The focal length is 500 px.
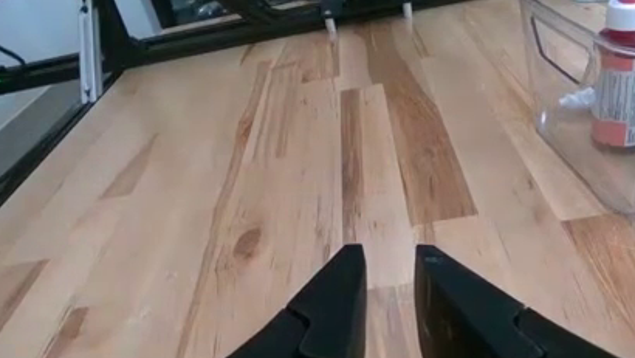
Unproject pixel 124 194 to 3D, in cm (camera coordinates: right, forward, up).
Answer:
(-16.6, 44.1, -1.3)

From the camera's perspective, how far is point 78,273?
1.176 ft

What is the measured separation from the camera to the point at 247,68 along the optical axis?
2.117ft

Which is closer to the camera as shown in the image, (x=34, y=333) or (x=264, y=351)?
(x=264, y=351)

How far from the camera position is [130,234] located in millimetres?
385

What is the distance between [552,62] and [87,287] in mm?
340

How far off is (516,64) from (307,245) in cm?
30.0

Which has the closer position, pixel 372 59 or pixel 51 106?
pixel 372 59

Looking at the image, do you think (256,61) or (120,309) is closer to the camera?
(120,309)

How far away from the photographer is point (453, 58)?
529 millimetres

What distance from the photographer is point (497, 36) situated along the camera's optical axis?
55.1 centimetres

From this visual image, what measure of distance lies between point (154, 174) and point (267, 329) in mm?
415

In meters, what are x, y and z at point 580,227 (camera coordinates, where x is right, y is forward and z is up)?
(0.154, 0.285, -0.028)

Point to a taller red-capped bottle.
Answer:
(624,53)

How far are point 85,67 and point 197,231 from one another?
443mm

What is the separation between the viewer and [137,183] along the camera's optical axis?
0.45 m

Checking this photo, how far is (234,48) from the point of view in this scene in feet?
2.39

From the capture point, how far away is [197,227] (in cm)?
37.3
